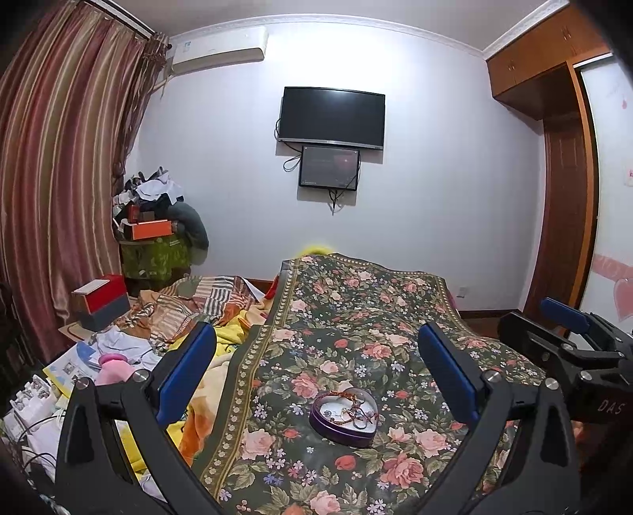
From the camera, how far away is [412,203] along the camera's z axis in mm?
1673

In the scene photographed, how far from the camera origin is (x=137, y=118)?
4.602 feet

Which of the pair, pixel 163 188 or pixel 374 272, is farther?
pixel 163 188

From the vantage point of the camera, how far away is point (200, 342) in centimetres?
10.0

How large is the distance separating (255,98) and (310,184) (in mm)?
829

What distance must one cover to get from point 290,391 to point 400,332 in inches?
12.57

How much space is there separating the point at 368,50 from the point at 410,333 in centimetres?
201.8

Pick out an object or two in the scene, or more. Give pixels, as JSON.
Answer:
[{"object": "flowered bedspread", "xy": [356, 317]}]

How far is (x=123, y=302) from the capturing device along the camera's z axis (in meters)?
0.873

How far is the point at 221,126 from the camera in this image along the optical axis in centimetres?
157.9

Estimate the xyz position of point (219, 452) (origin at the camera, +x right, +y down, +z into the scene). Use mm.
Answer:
(-144, 289, 247)

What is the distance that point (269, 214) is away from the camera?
5.677 feet

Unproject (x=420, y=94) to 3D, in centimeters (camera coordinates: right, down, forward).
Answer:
(80.2, -125.3, 146.8)

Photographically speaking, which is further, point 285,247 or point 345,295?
point 285,247

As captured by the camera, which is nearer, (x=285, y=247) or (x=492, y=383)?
(x=492, y=383)

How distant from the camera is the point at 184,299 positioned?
101.5 cm

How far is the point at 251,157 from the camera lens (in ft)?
5.362

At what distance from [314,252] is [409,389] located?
4.729 ft
